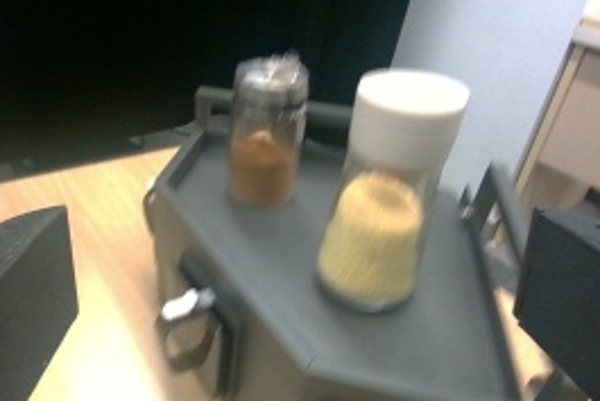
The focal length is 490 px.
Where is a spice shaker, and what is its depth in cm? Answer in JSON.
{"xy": [408, 100], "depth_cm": 26.9}
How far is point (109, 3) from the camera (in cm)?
102.4
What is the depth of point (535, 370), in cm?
45.1
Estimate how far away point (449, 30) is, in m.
1.676
